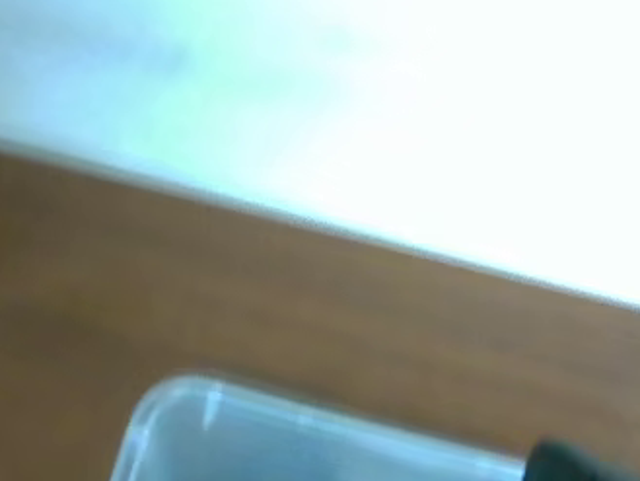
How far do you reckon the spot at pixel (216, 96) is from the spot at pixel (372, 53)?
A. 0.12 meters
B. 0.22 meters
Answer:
A. 0.12 meters
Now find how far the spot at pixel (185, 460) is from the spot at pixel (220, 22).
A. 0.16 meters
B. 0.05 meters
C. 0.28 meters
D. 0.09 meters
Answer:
C. 0.28 meters
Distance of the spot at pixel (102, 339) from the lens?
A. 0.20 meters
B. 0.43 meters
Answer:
B. 0.43 meters
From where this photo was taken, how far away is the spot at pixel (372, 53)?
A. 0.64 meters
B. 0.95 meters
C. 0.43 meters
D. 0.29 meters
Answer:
C. 0.43 meters
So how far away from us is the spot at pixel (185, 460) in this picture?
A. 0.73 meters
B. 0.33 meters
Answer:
B. 0.33 meters
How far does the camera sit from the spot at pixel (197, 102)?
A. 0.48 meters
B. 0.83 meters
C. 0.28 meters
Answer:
A. 0.48 meters
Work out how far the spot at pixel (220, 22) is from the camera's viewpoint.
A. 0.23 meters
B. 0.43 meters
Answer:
B. 0.43 meters
